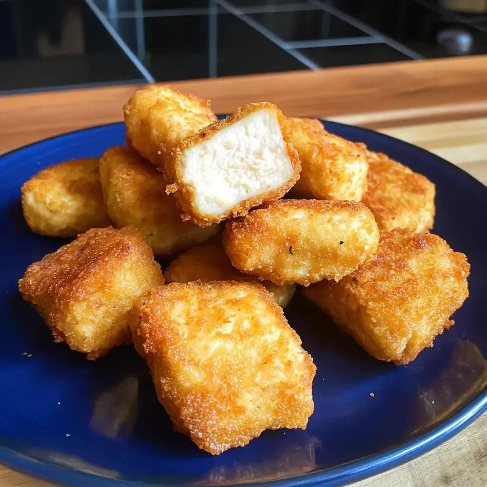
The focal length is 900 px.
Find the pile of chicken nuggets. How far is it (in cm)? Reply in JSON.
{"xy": [237, 259], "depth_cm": 29.2}
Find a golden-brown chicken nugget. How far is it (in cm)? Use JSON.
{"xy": [224, 361], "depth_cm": 26.9}
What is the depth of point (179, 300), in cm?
28.3
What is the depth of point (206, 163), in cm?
29.5
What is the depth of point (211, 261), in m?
0.312
